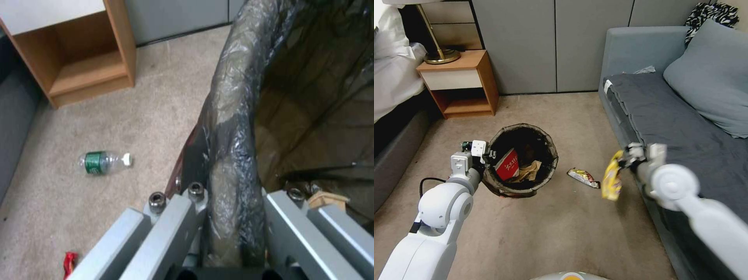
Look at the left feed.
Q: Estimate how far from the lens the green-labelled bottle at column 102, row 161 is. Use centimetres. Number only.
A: 62.0
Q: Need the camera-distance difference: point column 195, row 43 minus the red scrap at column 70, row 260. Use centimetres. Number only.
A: 53.8
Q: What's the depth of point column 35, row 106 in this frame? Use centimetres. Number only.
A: 87.0
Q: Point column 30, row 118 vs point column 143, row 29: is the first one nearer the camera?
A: yes
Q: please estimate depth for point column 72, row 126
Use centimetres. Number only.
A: 80.9
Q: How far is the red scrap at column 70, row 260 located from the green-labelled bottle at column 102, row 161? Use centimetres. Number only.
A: 22.5
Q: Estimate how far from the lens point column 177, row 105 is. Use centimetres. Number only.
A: 77.8
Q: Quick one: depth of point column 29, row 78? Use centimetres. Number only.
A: 85.3
